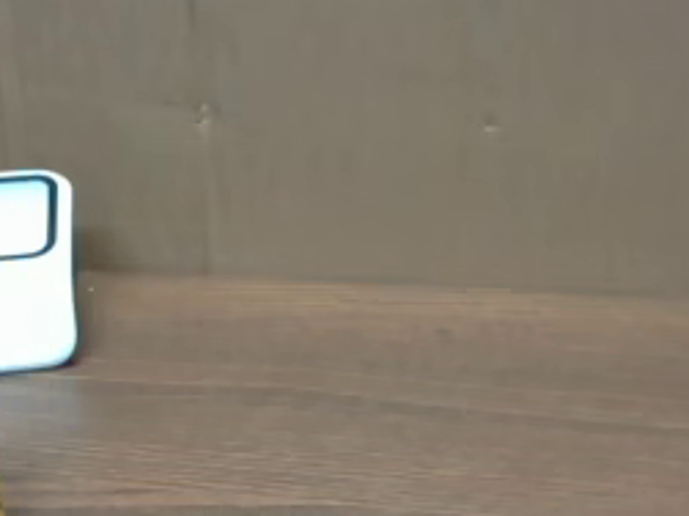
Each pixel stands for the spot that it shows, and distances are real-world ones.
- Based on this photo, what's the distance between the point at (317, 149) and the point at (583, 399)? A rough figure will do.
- Approx. 24 centimetres.
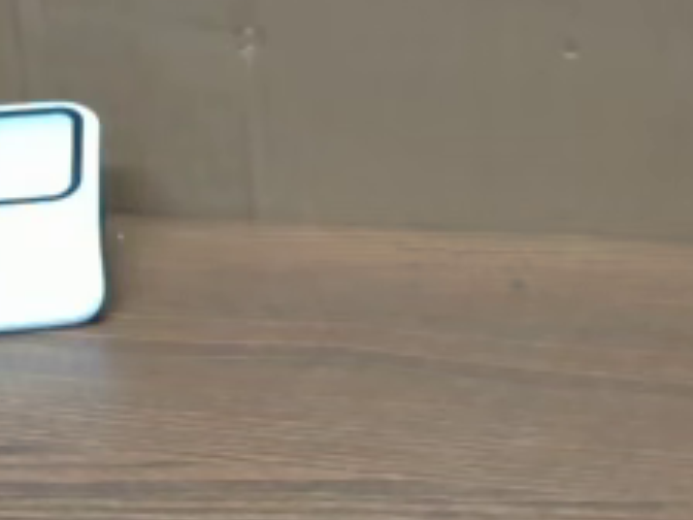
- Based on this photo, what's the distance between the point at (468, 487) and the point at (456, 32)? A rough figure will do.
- Approx. 29 centimetres.
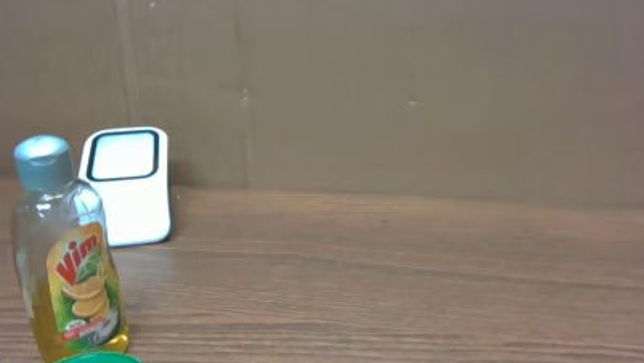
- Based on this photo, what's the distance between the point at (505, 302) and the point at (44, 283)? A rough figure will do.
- Approx. 35 centimetres.
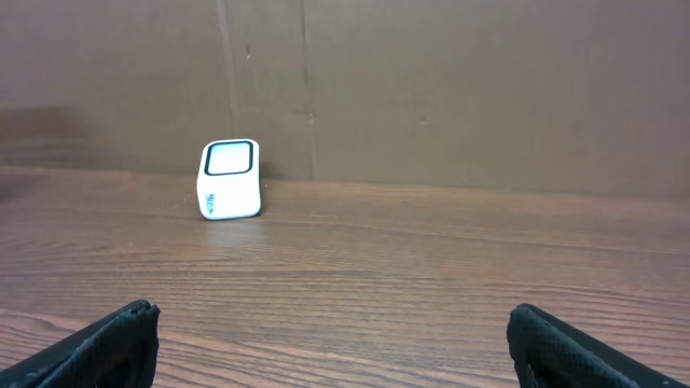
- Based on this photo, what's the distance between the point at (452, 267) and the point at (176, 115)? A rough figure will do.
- Approx. 56 centimetres.
